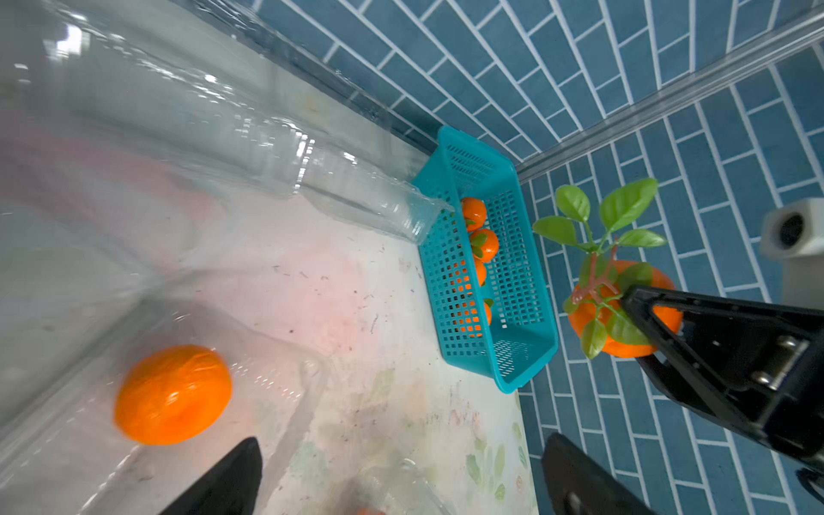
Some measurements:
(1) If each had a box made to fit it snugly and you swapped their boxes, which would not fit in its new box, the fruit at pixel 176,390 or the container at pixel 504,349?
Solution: the container
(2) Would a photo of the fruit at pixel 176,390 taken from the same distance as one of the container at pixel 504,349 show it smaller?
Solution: yes
